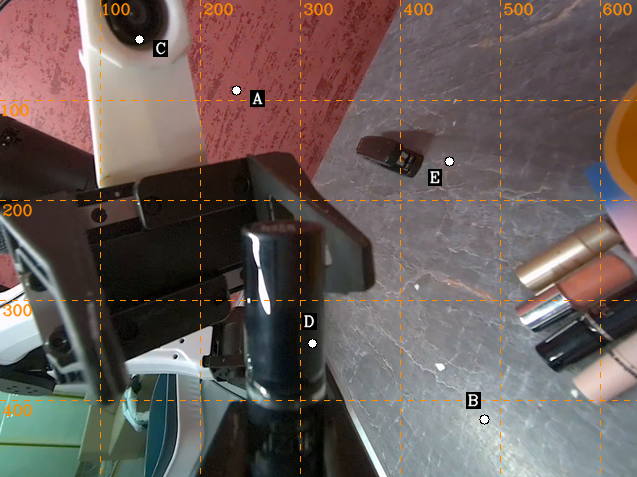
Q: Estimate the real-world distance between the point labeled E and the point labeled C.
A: The distance is about 13.7 inches.
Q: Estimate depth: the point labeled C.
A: Around 4.6 inches.
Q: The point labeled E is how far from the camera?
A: The camera is 15.4 inches from the point labeled E.
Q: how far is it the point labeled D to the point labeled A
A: About 23.5 inches, straight-line.
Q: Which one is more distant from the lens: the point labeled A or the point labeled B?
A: I think the point labeled A.
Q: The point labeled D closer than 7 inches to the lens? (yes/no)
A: Yes.
